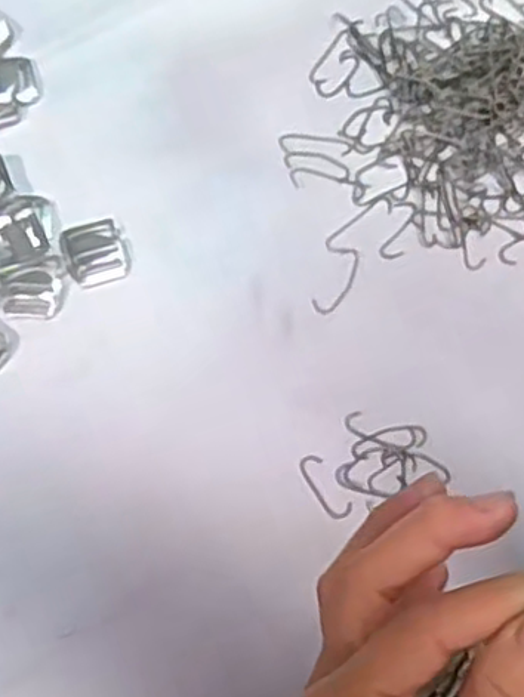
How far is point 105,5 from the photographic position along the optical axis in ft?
1.78

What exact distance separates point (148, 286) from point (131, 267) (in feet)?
0.05

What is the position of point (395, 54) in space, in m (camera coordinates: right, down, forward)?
(0.077, -0.167, 0.522)

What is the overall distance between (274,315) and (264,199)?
6.9 cm

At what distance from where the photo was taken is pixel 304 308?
1.487 feet

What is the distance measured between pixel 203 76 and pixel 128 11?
0.06m

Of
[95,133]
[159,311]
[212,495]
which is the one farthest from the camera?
[95,133]

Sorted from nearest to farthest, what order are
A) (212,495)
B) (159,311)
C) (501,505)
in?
(501,505), (212,495), (159,311)

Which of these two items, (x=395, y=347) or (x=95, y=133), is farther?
(x=95, y=133)

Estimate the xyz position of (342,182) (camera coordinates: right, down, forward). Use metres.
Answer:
(0.044, -0.088, 0.487)

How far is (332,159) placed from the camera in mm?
493

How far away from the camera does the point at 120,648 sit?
0.39m

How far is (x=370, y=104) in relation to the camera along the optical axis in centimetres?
50.8

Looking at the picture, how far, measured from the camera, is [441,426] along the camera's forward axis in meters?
0.42

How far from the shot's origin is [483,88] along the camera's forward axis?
503 mm

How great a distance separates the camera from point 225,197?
48.3cm

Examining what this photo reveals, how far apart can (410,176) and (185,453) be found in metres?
0.19

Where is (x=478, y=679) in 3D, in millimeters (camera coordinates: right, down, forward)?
(53, 81, 209)

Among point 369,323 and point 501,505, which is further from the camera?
point 369,323

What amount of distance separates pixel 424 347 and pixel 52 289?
18.7 centimetres

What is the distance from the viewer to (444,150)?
49.1cm

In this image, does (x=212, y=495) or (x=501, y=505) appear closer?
(x=501, y=505)

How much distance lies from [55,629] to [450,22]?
39.8 centimetres
